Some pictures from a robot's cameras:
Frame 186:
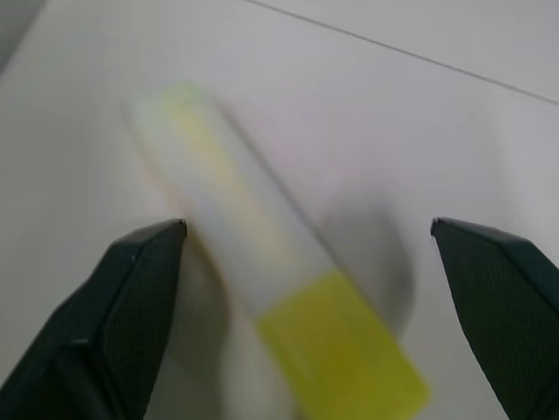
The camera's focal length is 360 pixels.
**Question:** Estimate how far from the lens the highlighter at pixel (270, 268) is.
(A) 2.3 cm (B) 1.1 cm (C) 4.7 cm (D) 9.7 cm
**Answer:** (D) 9.7 cm

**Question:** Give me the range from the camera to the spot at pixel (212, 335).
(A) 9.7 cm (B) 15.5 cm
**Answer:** (A) 9.7 cm

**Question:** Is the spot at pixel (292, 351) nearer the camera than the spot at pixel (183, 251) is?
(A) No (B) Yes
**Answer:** (B) Yes

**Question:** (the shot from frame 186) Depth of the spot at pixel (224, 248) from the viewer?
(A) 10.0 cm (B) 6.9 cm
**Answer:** (A) 10.0 cm

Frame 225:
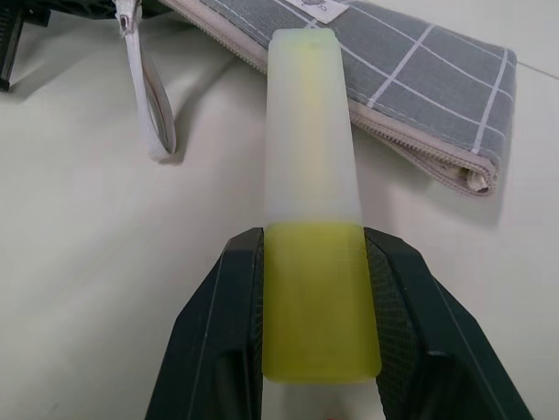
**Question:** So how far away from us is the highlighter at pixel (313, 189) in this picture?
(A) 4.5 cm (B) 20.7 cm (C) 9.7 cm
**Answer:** (C) 9.7 cm

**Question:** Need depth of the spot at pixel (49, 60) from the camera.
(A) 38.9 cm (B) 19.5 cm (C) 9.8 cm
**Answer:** (B) 19.5 cm

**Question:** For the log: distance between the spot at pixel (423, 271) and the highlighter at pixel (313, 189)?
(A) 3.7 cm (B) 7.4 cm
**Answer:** (A) 3.7 cm

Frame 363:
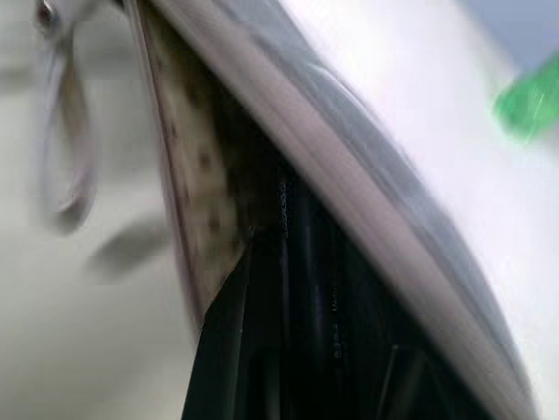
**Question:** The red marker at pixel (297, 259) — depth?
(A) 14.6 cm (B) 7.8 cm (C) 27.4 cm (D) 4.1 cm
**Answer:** (B) 7.8 cm

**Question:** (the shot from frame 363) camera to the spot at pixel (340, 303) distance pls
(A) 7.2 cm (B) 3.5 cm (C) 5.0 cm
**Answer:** (A) 7.2 cm

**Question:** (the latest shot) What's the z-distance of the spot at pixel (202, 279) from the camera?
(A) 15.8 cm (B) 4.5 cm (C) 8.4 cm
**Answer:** (C) 8.4 cm

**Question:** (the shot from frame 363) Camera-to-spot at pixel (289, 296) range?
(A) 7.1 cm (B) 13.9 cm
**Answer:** (A) 7.1 cm

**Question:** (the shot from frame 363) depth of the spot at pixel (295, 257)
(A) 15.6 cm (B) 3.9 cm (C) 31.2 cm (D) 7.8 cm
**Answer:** (D) 7.8 cm

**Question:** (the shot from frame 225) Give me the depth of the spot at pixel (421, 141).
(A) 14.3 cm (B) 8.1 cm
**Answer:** (A) 14.3 cm

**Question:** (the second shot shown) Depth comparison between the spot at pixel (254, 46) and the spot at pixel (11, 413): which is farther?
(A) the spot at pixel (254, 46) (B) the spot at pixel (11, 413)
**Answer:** (A) the spot at pixel (254, 46)

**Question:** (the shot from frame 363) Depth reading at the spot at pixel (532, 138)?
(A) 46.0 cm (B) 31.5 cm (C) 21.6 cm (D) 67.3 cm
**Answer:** (A) 46.0 cm

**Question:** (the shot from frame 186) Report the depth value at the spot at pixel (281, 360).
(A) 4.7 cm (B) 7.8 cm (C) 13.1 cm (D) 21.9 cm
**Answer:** (B) 7.8 cm

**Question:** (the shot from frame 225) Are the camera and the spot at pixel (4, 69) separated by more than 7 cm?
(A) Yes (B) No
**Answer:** (A) Yes

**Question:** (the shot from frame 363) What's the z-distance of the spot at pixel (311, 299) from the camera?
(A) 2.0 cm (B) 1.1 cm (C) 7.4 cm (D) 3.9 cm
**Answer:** (C) 7.4 cm

